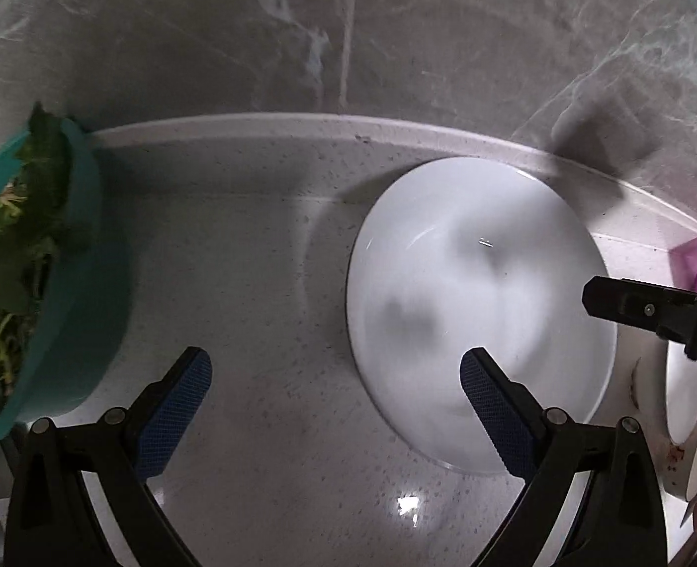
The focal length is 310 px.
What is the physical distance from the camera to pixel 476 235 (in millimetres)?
227

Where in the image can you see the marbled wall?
[346,45]

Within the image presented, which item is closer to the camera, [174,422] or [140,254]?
[174,422]

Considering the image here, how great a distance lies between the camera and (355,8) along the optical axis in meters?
0.105

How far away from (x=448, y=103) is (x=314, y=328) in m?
0.173

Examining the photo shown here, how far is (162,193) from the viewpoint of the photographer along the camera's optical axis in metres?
0.214

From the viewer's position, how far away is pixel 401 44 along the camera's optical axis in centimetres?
12.6

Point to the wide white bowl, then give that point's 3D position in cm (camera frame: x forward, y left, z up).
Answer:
(480, 313), at (21.5, -10.0, -2.4)

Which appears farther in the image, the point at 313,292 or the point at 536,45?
the point at 313,292

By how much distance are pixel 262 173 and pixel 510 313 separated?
21.9 cm

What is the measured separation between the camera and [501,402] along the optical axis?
78 millimetres

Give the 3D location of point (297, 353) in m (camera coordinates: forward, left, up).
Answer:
(0.190, 0.033, -0.045)

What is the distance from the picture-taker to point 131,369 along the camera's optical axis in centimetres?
17.0

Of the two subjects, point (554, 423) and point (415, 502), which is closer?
point (554, 423)

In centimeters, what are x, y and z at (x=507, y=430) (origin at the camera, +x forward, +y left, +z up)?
(7.3, -4.7, -4.4)

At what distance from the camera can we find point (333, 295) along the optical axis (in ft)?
0.677

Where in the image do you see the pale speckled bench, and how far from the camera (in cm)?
(256, 293), 20.0 cm

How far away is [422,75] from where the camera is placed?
0.480 ft

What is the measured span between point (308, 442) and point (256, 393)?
45 mm

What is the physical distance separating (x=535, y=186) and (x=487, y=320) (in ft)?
0.371
